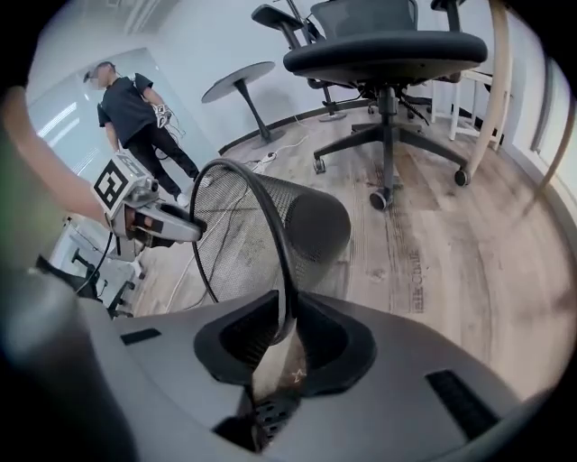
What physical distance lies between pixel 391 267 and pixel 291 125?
1.868 m

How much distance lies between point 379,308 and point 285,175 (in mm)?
724

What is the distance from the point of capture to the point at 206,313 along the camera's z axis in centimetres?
6.0

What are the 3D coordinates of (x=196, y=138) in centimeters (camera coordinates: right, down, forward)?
(-148.8, -139.5, 166.7)

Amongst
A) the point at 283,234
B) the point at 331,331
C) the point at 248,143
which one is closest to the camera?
the point at 331,331

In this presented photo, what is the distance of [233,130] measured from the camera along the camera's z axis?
1.850 metres

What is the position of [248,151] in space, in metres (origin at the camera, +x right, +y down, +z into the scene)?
(-0.496, -0.890, 1.440)

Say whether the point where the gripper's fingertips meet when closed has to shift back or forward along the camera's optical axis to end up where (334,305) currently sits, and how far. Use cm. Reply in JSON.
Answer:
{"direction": "back", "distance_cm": 2.8}

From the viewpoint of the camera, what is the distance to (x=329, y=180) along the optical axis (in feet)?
1.905

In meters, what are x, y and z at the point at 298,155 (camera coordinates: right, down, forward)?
(0.054, -0.482, 0.856)

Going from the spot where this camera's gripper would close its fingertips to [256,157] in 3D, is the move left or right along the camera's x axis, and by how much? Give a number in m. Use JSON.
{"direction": "left", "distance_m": 0.310}

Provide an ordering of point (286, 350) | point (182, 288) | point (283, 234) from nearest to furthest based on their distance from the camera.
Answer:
point (283, 234)
point (286, 350)
point (182, 288)

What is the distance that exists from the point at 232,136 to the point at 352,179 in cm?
229.7

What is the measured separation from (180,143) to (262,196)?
2.388 metres

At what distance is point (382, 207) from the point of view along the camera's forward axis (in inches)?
14.77

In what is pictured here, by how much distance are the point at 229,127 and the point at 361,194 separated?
7.739 feet

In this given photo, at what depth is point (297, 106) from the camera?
1.446 metres

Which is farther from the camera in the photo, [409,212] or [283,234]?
[409,212]

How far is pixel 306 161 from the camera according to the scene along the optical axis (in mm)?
765

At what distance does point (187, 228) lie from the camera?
176 mm

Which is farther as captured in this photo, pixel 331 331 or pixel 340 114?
pixel 340 114

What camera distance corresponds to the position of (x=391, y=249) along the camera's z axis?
12.53 inches

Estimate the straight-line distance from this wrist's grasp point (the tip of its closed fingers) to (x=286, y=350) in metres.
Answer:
0.294

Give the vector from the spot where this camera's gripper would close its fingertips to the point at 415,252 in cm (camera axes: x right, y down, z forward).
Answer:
(33.6, 1.3, 17.9)

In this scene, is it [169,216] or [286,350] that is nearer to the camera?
[169,216]

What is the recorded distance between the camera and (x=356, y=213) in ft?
1.410

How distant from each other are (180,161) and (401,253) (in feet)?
5.508
